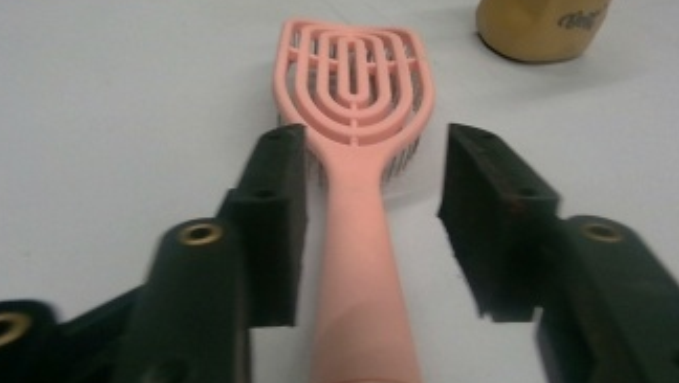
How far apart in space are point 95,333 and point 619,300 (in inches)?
2.94

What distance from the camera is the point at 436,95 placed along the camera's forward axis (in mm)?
269

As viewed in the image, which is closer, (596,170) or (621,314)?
(621,314)

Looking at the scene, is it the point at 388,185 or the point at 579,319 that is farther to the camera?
the point at 388,185

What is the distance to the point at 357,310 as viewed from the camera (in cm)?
12.1

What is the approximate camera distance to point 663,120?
0.892ft

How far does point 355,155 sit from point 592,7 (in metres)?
0.210

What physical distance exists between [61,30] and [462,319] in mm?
287

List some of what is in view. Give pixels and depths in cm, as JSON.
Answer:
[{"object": "handle", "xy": [359, 287], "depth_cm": 12.7}]

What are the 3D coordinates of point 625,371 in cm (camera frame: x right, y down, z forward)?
(3.4, 2.2, 5.3)

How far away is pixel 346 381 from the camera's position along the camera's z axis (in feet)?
0.343

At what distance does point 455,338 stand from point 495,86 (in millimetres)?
180

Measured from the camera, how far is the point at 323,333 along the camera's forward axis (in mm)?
119

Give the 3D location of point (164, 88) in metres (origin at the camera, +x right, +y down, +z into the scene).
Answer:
(-0.095, -0.056, 0.249)

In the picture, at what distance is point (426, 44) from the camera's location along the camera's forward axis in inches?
12.41

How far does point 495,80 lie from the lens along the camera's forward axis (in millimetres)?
288

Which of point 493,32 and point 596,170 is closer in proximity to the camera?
point 596,170

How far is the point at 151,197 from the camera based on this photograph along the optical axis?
19.3 centimetres
